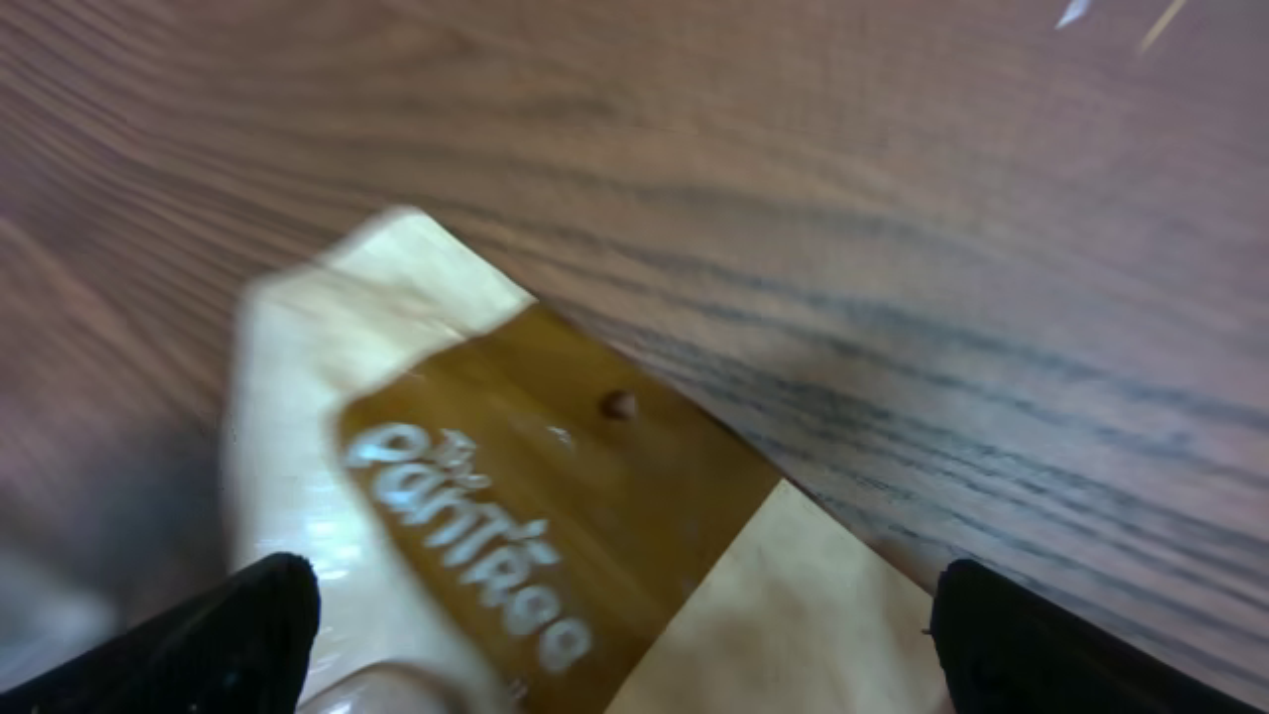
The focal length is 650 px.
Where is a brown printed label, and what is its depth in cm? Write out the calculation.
Location: (566, 492)
Opposite edges: (387, 386), (677, 608)
Apparent span = sqrt((677 - 387)^2 + (608 - 386)^2) = 365 px
Physical span: about 8.7 cm
Depth = focal length * physical span / apparent span = 650 * 8.7 / 365 = 15.5 cm
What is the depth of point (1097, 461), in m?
0.121
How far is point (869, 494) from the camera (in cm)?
13.1
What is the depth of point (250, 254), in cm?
19.4
